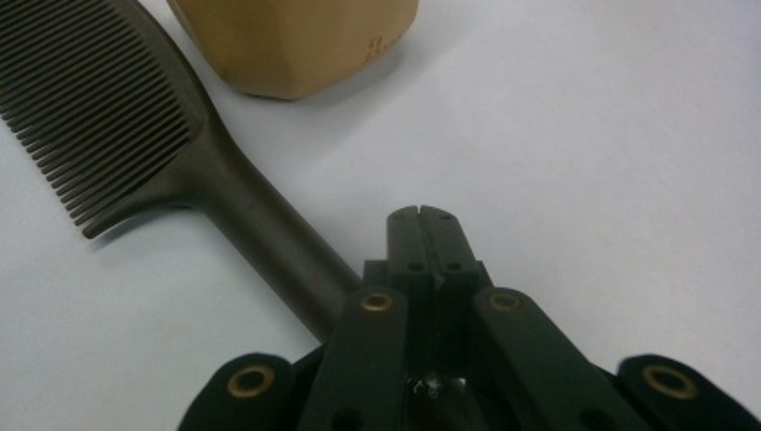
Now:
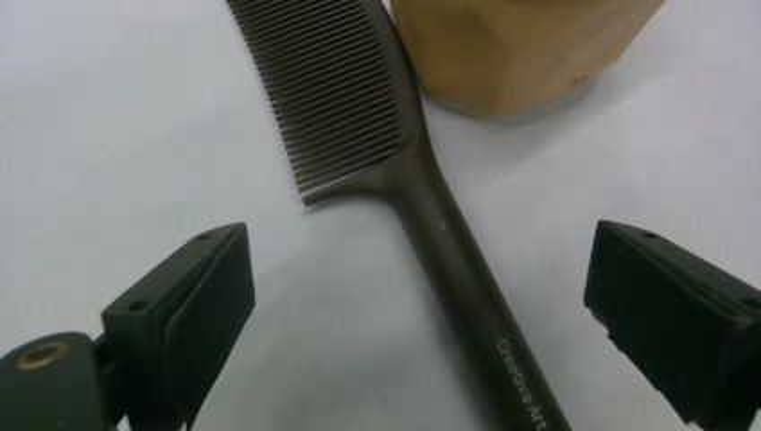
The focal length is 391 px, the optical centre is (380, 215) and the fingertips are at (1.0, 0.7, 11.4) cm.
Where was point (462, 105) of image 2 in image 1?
[262, 86]
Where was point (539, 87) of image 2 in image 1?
[331, 47]
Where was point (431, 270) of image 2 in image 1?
[257, 259]
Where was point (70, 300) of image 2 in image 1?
out of view
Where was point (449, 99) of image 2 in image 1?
[246, 82]
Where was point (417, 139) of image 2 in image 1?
[207, 125]
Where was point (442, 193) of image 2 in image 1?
[250, 175]
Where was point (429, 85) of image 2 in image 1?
[217, 67]
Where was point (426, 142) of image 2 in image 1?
[220, 128]
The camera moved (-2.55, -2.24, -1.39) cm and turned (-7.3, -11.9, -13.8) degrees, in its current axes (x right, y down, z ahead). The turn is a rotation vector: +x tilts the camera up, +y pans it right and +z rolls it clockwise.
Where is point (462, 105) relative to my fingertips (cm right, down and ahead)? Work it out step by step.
Same point in image 1: (262, 86)
Lens distortion: small
Corrected for the turn = (262, 86) rotated by (7.3, 11.9, 13.8) degrees = (382, 18)
Parallax in y = 18 - 105 = -87 px
Pixels from centre = 18 - 215 = -197 px
Depth = (focal length * move down - pixels from centre * move ahead) / parallax = (391 * (-2.24) - (-197) * (-1.39)) / (-87) = (-875.84 - 273.83) / (-87) = -1149.67 / (-87) = 13.2 cm
Right of the camera = (x - centre x) * depth / focal length = (462 - 380) * 13.2 / 391 = 2.8 cm
Down from the camera = (y - centre y) * depth / focal length = (105 - 215) * 13.2 / 391 = -3.7 cm
From the fingertips = (right, down, depth) - fingertips = (2.8, -3.7, 13.2) - (1.0, 0.7, 11.4) = (1.8, -4.4, 1.8) cm
Between the fingers? no
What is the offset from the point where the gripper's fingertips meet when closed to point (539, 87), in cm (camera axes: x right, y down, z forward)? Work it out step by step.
Same point in image 1: (331, 47)
Lens distortion: small
Corrected for the turn = (331, 47) rotated by (7.3, 11.9, 13.8) degrees = (462, -14)
Parallax in y = -14 - 87 = -101 px
Pixels from centre = -14 - 215 = -229 px
Depth = (focal length * move down - pixels from centre * move ahead) / parallax = (391 * (-2.24) - (-229) * (-1.39)) / (-101) = (-875.84 - 318.31) / (-101) = -1194.15 / (-101) = 11.8 cm
Right of the camera = (x - centre x) * depth / focal length = (539 - 380) * 11.8 / 391 = 4.8 cm
Down from the camera = (y - centre y) * depth / focal length = (87 - 215) * 11.8 / 391 = -3.9 cm
From the fingertips = (right, down, depth) - fingertips = (4.8, -3.9, 11.8) - (1.0, 0.7, 11.4) = (3.8, -4.6, 0.4) cm
Between the fingers? no
